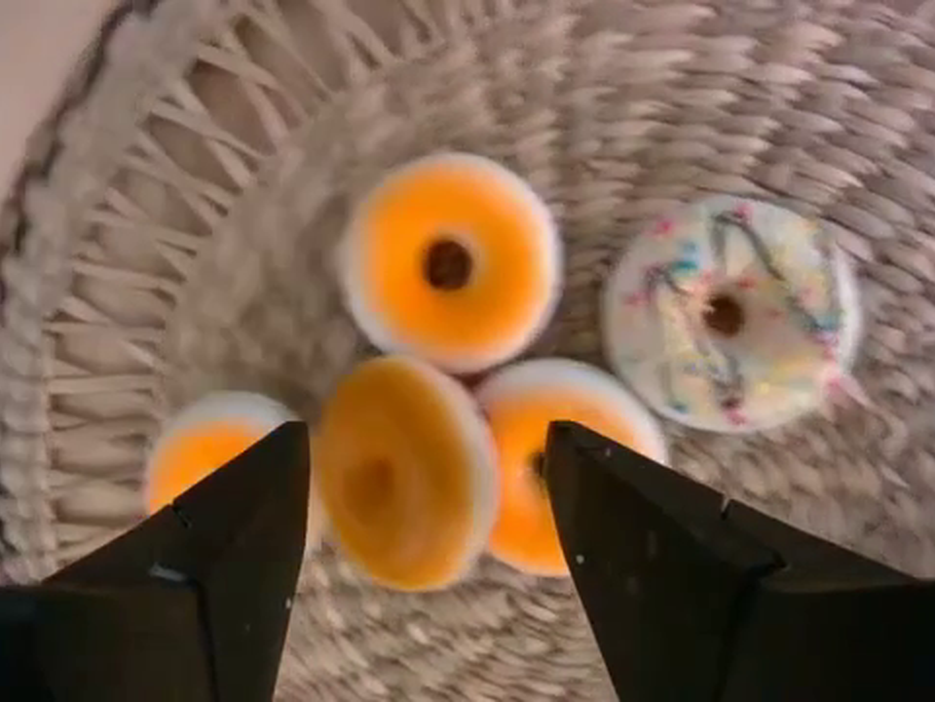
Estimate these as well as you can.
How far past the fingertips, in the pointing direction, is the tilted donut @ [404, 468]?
1.7 cm

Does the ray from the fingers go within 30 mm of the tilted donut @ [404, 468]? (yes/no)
yes

